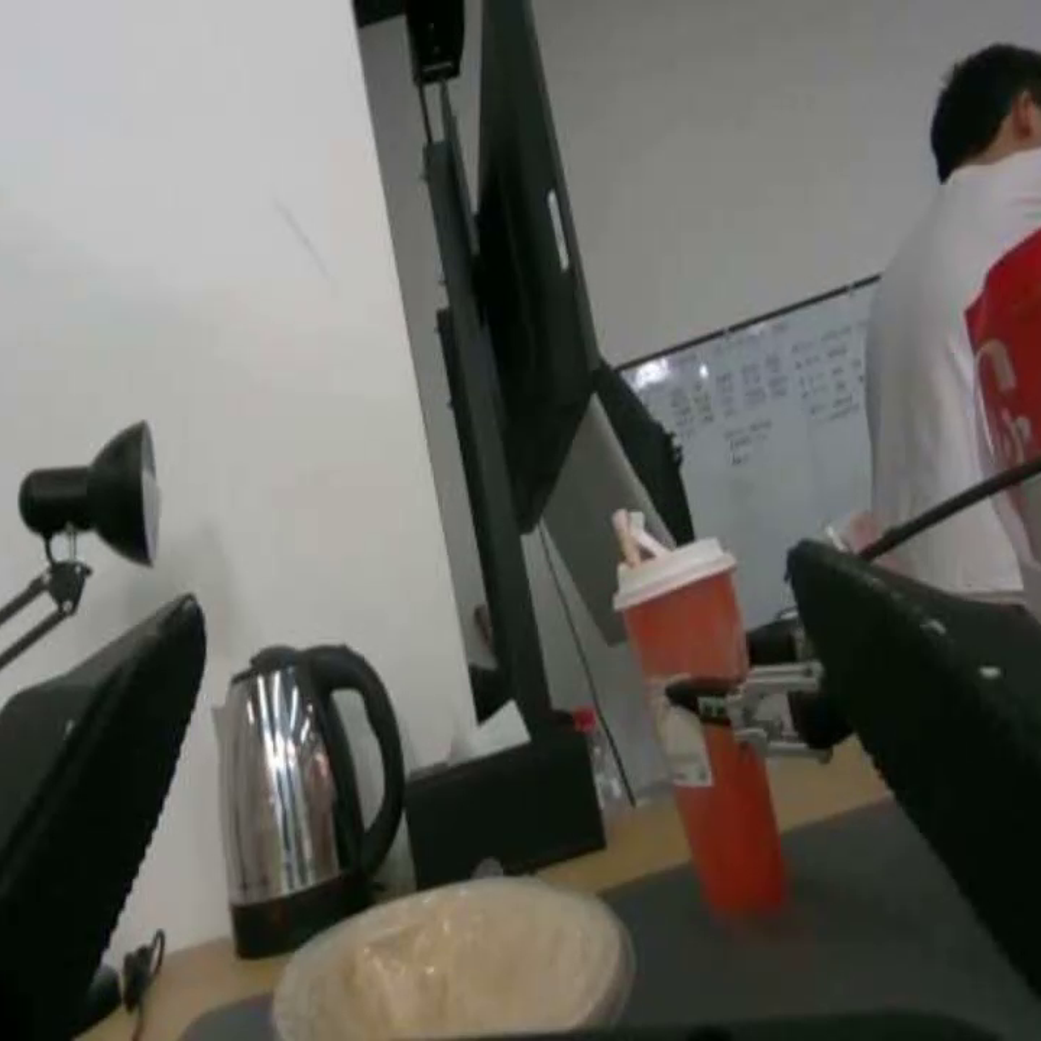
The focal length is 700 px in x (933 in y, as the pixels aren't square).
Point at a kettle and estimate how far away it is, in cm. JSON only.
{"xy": [301, 850], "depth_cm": 75.2}
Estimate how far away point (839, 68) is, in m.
2.88
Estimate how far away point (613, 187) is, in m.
2.87
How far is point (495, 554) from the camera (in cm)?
103.1
